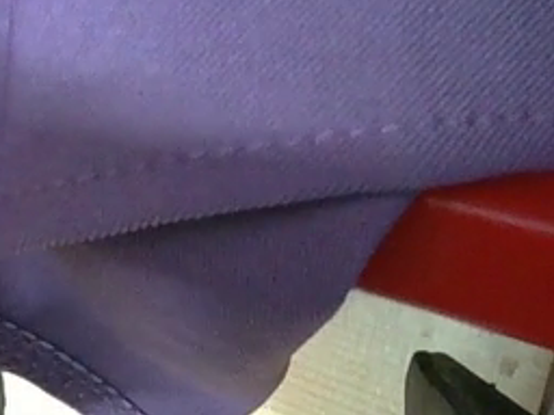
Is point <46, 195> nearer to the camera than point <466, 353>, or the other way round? Looks like point <46, 195>.
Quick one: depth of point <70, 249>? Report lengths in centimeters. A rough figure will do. Point <70, 249> sits about 10 cm away.
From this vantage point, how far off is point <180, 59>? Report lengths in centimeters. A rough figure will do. I'd estimate 9 cm.
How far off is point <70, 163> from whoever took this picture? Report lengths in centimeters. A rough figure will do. Estimated at 9 cm.
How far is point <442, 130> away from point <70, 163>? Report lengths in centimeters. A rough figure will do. It comes to 4 cm.
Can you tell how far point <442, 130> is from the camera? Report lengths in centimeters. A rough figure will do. Looks like 9 cm.
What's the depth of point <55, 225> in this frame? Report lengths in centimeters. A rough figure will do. Estimated at 10 cm.
